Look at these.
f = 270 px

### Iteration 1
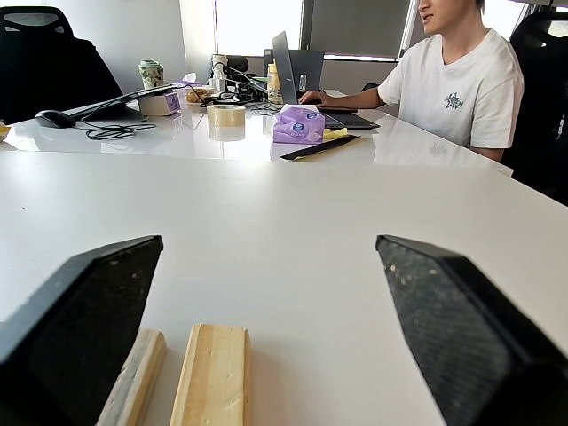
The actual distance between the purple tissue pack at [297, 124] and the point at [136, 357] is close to 53.7 cm.

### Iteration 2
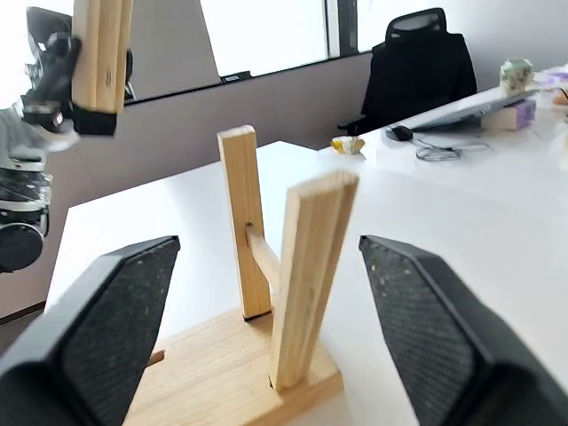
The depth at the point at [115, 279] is 6.4 cm.
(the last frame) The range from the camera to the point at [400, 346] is 7.5 cm.
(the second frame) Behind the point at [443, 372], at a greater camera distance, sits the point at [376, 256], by 3.3 cm.
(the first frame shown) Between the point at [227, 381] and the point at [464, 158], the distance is 63.1 cm.
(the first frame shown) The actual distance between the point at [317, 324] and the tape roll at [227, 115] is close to 66.2 cm.
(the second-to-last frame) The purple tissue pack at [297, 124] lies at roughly 57.9 cm from the camera.
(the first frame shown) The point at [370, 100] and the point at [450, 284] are 112.5 cm apart.
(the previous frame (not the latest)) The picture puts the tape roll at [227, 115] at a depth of 71.6 cm.
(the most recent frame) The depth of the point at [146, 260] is 7.8 cm.
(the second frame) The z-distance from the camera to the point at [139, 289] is 7.4 cm.
